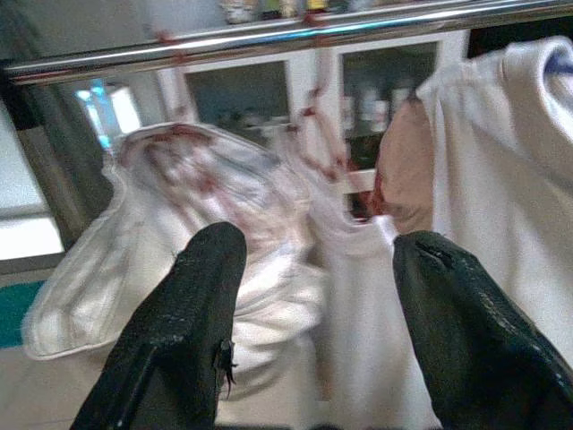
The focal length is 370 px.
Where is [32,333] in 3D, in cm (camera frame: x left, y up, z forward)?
(20.9, -9.5, 29.4)

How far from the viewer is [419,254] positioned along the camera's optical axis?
8.5 centimetres

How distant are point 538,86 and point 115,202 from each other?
16.45 inches

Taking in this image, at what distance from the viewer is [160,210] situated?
1.462 ft

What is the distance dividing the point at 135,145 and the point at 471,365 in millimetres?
437

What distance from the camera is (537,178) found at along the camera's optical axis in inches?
11.10

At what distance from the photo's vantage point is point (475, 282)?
69 millimetres

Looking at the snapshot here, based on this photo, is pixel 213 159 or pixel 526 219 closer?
pixel 526 219

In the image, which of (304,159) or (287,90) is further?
(287,90)

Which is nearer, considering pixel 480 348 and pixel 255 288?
pixel 480 348

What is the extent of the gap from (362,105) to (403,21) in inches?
25.69

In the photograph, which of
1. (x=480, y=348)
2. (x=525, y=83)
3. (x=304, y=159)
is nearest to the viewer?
(x=480, y=348)

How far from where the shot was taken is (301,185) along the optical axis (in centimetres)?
38.1

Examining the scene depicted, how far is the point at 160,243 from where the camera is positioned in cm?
44.2

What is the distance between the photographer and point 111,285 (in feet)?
1.231

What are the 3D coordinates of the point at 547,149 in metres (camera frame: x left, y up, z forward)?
(-0.185, 0.049, 0.261)

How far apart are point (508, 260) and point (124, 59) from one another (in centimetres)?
37.1

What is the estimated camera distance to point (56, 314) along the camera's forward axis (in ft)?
1.043

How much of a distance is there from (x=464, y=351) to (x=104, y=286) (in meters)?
0.376

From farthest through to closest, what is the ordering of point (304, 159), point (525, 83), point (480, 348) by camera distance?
point (304, 159), point (525, 83), point (480, 348)

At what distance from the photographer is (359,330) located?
1.098ft

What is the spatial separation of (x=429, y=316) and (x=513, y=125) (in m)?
0.265

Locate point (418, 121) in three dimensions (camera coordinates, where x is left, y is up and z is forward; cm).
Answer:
(-12.8, 9.5, 36.2)
